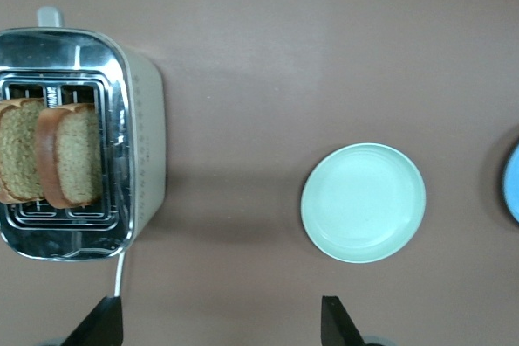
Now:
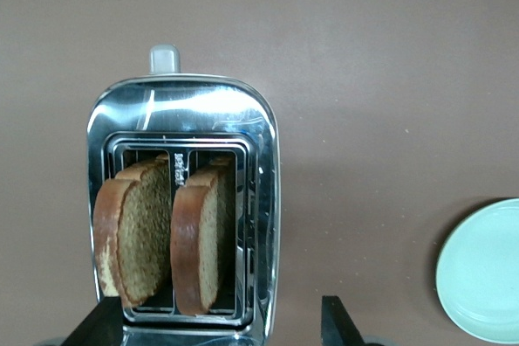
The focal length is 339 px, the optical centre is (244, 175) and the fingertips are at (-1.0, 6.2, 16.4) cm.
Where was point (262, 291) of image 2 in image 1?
[122, 196]
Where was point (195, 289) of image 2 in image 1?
[55, 182]
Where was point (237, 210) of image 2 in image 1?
[99, 132]
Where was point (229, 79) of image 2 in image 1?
[87, 30]
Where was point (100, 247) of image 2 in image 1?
out of view
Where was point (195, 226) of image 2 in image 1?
[53, 134]
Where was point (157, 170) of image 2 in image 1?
[40, 103]
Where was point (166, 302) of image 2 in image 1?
[50, 208]
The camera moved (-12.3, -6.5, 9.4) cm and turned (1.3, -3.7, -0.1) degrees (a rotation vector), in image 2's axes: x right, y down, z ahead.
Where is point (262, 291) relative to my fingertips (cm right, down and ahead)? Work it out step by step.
In image 1: (122, 196)
Lens distortion: small
Corrected for the turn = (122, 196) rotated by (-1.3, 3.7, 0.1) degrees = (146, 203)
Parallax in x = 146 - 262 = -116 px
Pixels from centre = 146 - 244 = -98 px
Depth = (focal length × move right - pixels from centre × move ahead) / parallax = (339 × (-12.3) - (-98) × 9.4) / (-116) = (-4169.7 - (-921.2)) / (-116) = -3248.5 / (-116) = 28.0 cm
Right of the camera = (x - centre x) × depth / focal length = (262 - 244) × 28.0 / 339 = 1.5 cm
Down from the camera = (y - centre y) × depth / focal length = (291 - 175) × 28.0 / 339 = 9.6 cm
From the fingertips = (right, down, depth) - fingertips = (1.5, 9.6, 28.0) - (-1.0, 6.2, 16.4) = (2.5, 3.4, 11.6) cm
Would closing now pinch that exact spot? no
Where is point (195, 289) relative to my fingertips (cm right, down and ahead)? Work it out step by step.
In image 1: (55, 182)
Lens distortion: small
Corrected for the turn = (55, 182) rotated by (-1.3, 3.7, 0.1) degrees = (83, 189)
Parallax in x = 83 - 195 = -112 px
Pixels from centre = 83 - 244 = -161 px
Depth = (focal length × move right - pixels from centre × move ahead) / parallax = (339 × (-12.3) - (-161) × 9.4) / (-112) = (-4169.7 - (-1513.4)) / (-112) = -2656.3 / (-112) = 23.7 cm
Right of the camera = (x - centre x) × depth / focal length = (195 - 244) × 23.7 / 339 = -3.4 cm
Down from the camera = (y - centre y) × depth / focal length = (289 - 175) × 23.7 / 339 = 8.0 cm
From the fingertips = (right, down, depth) - fingertips = (-3.4, 8.0, 23.7) - (-1.0, 6.2, 16.4) = (-2.4, 1.8, 7.3) cm
Would closing now pinch that exact spot? no
